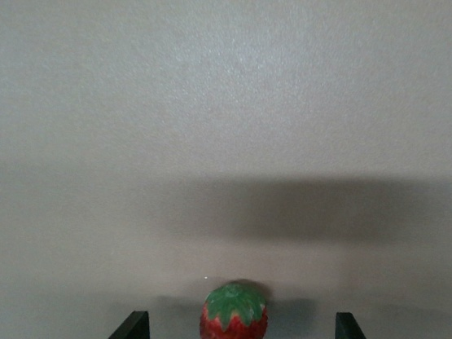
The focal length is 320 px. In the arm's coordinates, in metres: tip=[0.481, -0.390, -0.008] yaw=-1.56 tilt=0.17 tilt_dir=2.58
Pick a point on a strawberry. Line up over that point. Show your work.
Strawberry: at (234, 317)
Going straight down, the gripper lands at: (243, 318)
Offset right in the picture ≈ -0.001 m
Offset up in the picture ≈ 0.014 m
Picture right, in the arm's axes = (cos(yaw), sin(yaw)) = (cos(-1.56), sin(-1.56)) = (0.011, -1.000)
Picture up, in the arm's axes = (-sin(yaw), cos(yaw)) = (1.000, 0.011)
Move = offset right · picture right + offset up · picture up = -0.001 · (0.011, -1.000) + 0.014 · (1.000, 0.011) = (0.014, 0.001) m
Goal = tip + move = (0.481, -0.390) + (0.014, 0.001) = (0.495, -0.389) m
Length of the move = √(0.014² + 0.001²) = 0.014 m
Lined up already (within 0.02 m)? 0.014 < 0.02, so yes
